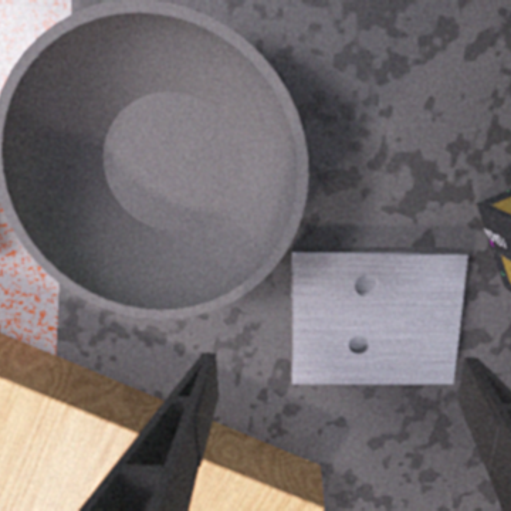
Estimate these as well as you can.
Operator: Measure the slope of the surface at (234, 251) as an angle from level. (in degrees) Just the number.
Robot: 52
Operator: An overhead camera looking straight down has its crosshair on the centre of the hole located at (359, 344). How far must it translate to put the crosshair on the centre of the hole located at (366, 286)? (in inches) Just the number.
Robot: 0.9
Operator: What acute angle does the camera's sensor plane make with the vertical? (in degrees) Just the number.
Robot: 74
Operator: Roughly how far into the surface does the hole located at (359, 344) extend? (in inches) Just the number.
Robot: 0.2
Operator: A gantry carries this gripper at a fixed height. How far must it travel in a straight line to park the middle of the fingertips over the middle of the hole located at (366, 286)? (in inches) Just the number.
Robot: 0.7
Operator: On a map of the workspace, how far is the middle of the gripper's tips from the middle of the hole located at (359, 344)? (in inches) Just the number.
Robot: 0.7
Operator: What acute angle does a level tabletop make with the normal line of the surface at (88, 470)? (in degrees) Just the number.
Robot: 90
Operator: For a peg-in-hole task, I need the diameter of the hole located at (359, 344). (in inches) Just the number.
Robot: 0.3
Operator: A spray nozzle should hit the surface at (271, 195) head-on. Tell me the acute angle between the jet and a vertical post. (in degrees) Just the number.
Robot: 52
